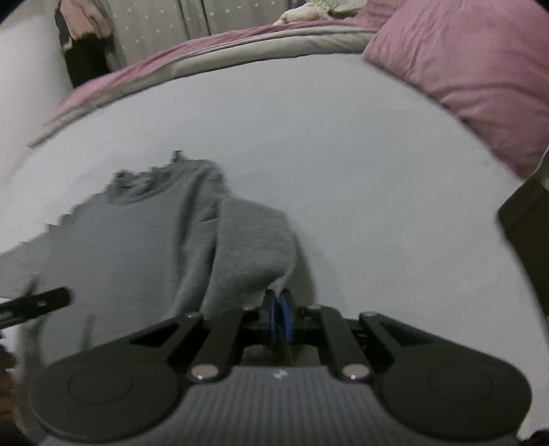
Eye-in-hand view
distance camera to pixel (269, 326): 9.0 cm
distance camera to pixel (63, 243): 29.0 cm
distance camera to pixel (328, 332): 7.7 cm
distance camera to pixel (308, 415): 4.2 cm
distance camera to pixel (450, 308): 16.8 cm
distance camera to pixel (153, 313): 20.1 cm
